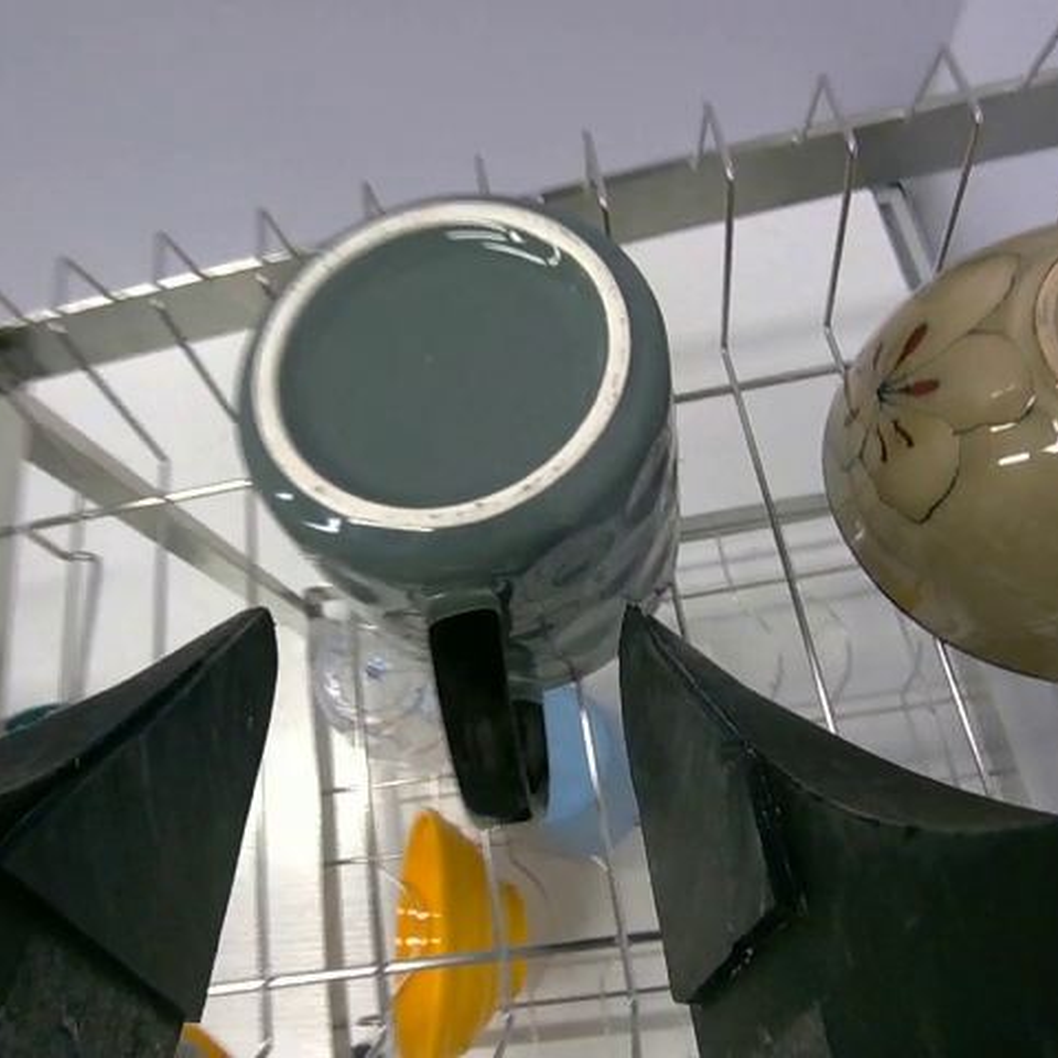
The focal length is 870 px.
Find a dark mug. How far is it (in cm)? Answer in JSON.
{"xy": [446, 419], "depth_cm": 15.4}
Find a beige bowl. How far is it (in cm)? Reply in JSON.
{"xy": [997, 441], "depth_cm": 17.3}
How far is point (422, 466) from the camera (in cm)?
15.1
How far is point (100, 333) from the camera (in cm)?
26.5
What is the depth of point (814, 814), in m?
0.07
